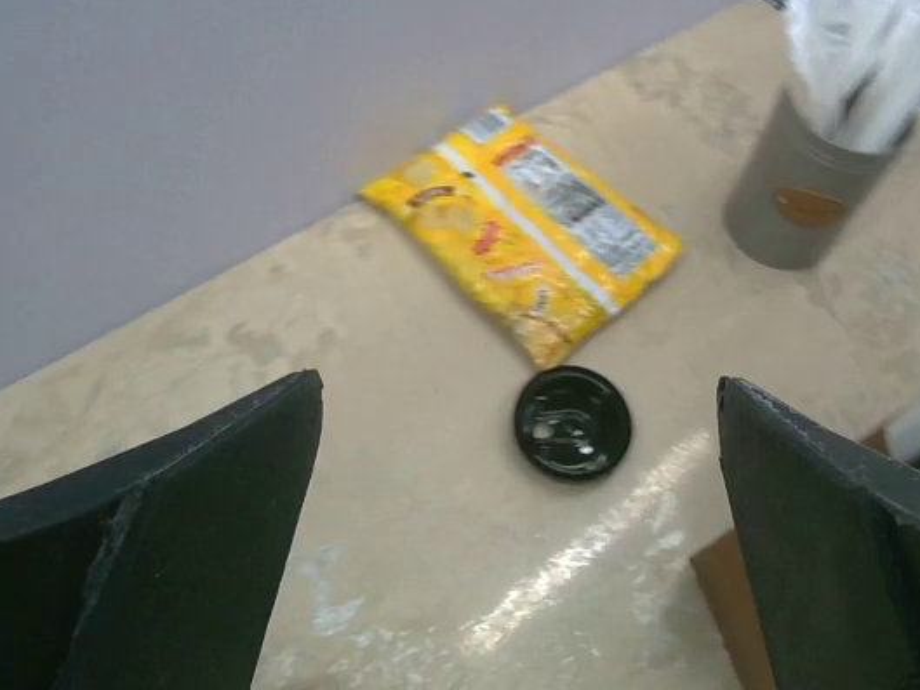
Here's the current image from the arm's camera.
Which object is physically narrower, the black lid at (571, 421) or the yellow packet?
Answer:
the black lid
With respect to the black lid at (571, 421), what is the relative position of the yellow packet at (540, 242) along the camera's left/right, up/down and forward/back axes? Measure in inches.
Answer:
1.0 inches to the left, 5.4 inches up, 2.5 inches forward
